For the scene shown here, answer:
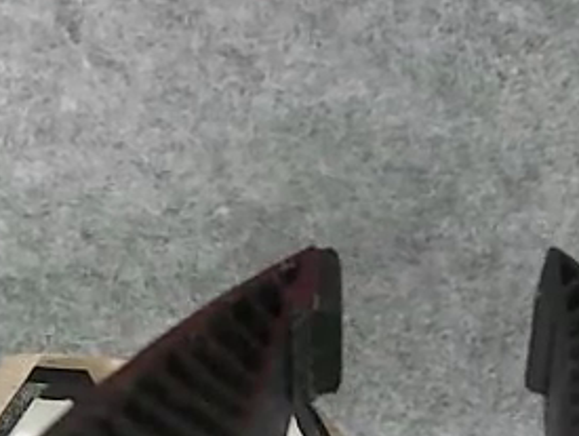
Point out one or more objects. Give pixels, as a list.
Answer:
- tan base plate (13, 428)

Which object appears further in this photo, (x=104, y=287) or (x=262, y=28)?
(x=104, y=287)

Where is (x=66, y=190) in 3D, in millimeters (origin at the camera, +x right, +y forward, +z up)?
(-52, 233, 7)

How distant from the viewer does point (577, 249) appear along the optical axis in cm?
23.1

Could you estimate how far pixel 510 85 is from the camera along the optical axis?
0.708 feet

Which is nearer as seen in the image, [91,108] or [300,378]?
[300,378]

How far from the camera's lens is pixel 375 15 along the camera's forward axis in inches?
8.33

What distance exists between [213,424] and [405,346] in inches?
5.73

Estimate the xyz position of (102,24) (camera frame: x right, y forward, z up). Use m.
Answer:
(-0.042, 0.217, 0.044)

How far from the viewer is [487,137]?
0.726 feet

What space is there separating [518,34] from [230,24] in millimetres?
66

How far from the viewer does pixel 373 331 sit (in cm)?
24.3

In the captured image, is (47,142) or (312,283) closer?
(312,283)

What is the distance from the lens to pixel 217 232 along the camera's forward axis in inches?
9.25

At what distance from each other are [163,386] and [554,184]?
14.3 cm

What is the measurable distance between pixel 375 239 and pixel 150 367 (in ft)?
0.42

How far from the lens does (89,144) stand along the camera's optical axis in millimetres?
228

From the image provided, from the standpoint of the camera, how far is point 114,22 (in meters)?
0.22
